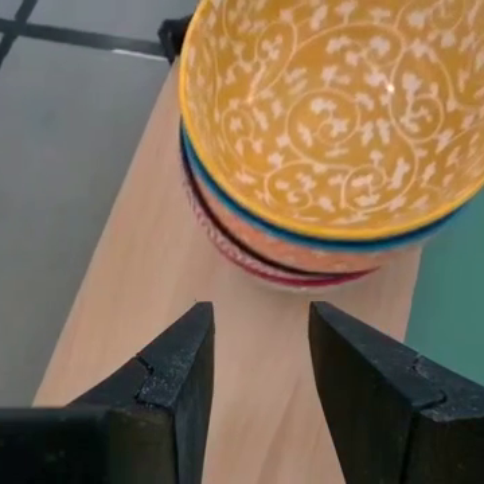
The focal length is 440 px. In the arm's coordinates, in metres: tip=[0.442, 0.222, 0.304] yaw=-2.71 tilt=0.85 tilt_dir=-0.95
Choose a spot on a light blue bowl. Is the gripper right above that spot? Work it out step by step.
Light blue bowl: at (420, 234)
Going straight down, the gripper lands at: (295, 401)
Gap right in the image: about 0.049 m
Gap up in the image: about 0.035 m
Image right, in the arm's axes = (cos(yaw), sin(yaw)) = (cos(-2.71), sin(-2.71)) = (-0.908, -0.418)
Image up, in the arm's axes = (-sin(yaw), cos(yaw)) = (0.418, -0.908)
Move = gap right * image right + gap up * image up = 0.049 * (-0.908, -0.418) + 0.035 * (0.418, -0.908) = (-0.030, -0.052) m
Target = tip + move = (0.442, 0.222) + (-0.030, -0.052) = (0.412, 0.170) m
Length of the move = sqrt((-0.030)^2 + (-0.052)^2) = 0.060 m
Lined up (within 0.02 m)? 0.060 >= 0.02, so no
